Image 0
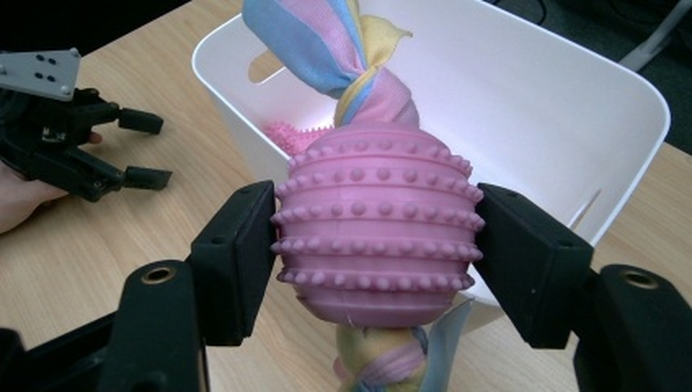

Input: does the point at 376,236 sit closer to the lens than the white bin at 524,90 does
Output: yes
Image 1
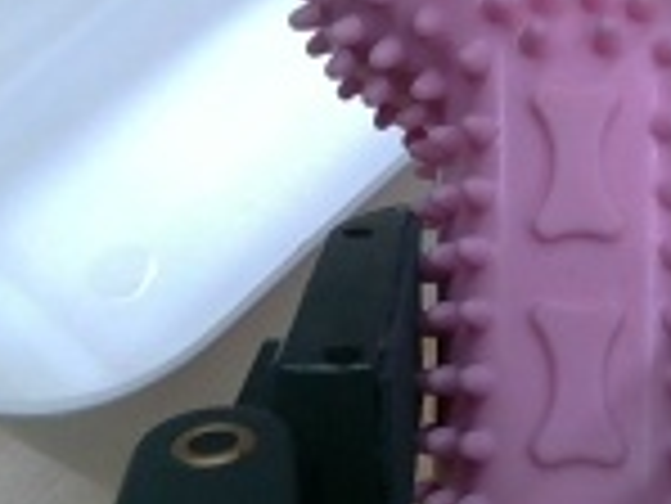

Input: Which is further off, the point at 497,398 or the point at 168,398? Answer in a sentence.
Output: Comparing the point at 497,398 with the point at 168,398, the object at greater depth is the point at 168,398.
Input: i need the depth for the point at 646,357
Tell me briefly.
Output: The camera depth at the point at 646,357 is 76mm.
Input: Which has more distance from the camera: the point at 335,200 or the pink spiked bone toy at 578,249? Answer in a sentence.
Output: In terms of distance to the camera, between the pink spiked bone toy at 578,249 and the point at 335,200 the larger belongs to the point at 335,200.
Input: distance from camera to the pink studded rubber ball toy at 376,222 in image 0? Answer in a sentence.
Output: The camera sees the pink studded rubber ball toy at 376,222 in image 0 at a depth of 75mm.
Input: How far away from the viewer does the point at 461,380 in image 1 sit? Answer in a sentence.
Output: The point at 461,380 in image 1 lies at roughly 77mm from the camera.
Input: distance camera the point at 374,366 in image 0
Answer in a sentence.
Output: The point at 374,366 in image 0 is at a depth of 77mm.
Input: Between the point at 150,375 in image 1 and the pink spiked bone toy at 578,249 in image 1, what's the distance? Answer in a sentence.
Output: The pink spiked bone toy at 578,249 in image 1 lies at a distance from the point at 150,375 in image 1 of about 87mm.
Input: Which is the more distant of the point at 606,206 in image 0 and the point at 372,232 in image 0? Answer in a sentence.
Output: From the camera's viewpoint, the farther of the point at 606,206 in image 0 and the point at 372,232 in image 0 is the point at 606,206 in image 0.
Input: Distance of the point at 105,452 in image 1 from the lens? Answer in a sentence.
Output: The camera sees the point at 105,452 in image 1 at a depth of 173mm.
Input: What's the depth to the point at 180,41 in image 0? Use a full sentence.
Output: The camera's distance to the point at 180,41 in image 0 comes out to 475mm.
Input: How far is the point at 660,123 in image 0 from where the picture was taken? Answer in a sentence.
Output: The point at 660,123 in image 0 lies at roughly 195mm from the camera.
